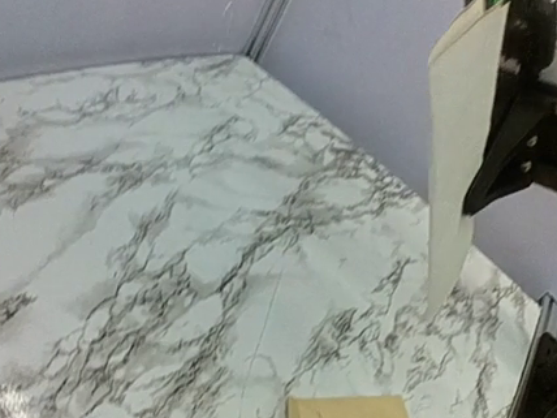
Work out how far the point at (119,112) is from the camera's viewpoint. The point at (119,112) appears at a camera distance of 53.1 centimetres.
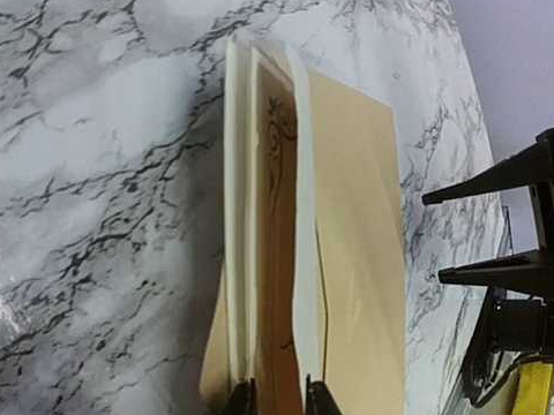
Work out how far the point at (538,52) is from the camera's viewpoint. The point at (538,52) appears at a camera distance of 40.0 centimetres.
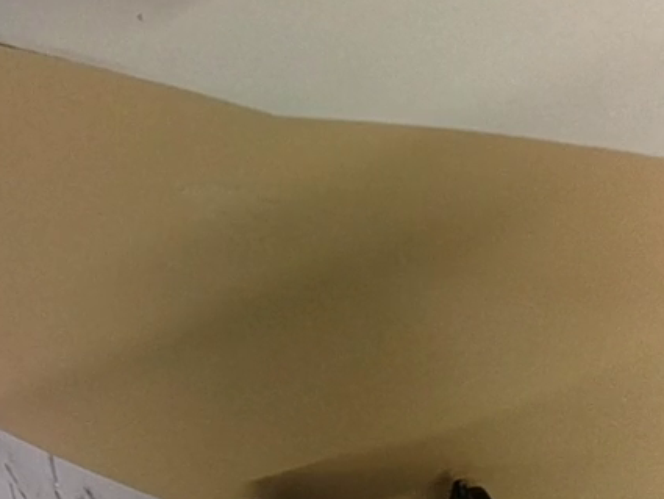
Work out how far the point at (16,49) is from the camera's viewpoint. The point at (16,49) appears at a camera distance of 10.7 centimetres.
